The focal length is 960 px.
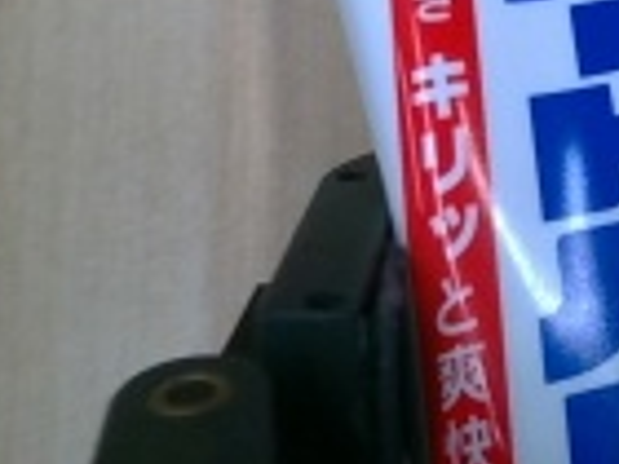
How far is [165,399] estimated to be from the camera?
0.228 ft

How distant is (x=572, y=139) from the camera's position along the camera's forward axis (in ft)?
0.244

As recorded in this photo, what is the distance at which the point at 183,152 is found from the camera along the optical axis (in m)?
0.121

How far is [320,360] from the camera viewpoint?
7.1 centimetres

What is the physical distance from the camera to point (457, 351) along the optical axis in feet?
0.255

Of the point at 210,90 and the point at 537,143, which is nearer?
the point at 537,143

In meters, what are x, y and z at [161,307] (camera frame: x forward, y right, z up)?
(0.121, -0.017, -0.009)

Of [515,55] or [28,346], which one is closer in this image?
[515,55]

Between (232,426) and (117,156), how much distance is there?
0.208ft

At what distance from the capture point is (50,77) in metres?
0.124

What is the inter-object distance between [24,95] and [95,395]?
0.037 m

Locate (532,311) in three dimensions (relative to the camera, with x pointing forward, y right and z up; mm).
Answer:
(76, 18, -6)

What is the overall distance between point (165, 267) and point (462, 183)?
53 millimetres

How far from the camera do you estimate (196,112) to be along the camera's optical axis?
12.1 cm

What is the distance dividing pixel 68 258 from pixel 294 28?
0.038 metres

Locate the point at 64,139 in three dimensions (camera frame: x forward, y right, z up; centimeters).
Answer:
(12.4, -2.9, 1.1)

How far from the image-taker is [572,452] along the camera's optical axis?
0.075 metres

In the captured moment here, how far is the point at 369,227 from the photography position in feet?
0.271

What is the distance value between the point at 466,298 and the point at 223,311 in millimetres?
48

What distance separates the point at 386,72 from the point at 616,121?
0.063 feet
